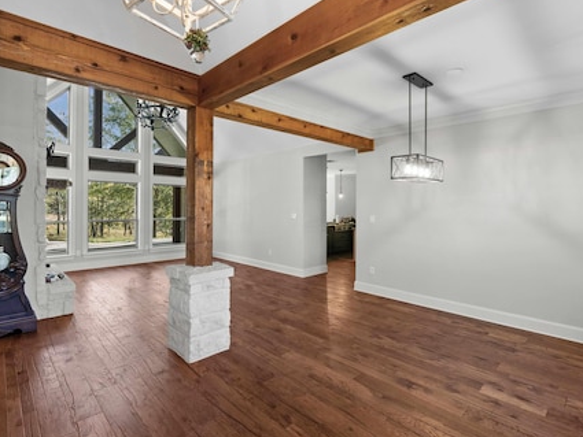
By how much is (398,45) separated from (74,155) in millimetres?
6679

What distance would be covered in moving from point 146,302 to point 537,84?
5293mm

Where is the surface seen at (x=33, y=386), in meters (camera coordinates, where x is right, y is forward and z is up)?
(-1.98, 2.23, -1.28)

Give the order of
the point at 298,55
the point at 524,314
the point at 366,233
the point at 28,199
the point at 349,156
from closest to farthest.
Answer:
the point at 298,55
the point at 28,199
the point at 524,314
the point at 366,233
the point at 349,156

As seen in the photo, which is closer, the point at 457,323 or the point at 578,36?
the point at 578,36

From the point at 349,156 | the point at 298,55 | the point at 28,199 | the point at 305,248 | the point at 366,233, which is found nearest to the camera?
the point at 298,55

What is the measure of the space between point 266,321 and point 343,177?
870cm

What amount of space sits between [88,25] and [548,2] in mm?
3175

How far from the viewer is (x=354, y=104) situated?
13.1 feet

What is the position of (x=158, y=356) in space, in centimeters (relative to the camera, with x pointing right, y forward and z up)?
(-125, 280, -127)

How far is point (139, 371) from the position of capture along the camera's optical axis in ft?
8.31

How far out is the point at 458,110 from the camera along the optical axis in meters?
4.14

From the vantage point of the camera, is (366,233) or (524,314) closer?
(524,314)

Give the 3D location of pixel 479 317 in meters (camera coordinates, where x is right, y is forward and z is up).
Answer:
(2.33, 4.27, -1.24)

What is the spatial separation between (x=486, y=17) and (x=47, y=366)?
4385 mm

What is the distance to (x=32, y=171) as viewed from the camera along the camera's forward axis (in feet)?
10.9

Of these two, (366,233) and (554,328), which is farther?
(366,233)

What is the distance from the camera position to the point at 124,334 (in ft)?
10.5

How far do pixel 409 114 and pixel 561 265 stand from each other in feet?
7.82

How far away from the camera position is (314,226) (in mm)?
6527

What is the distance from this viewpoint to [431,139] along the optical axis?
4.60 metres

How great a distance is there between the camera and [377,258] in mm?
5175

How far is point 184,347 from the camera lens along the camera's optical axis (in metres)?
2.77
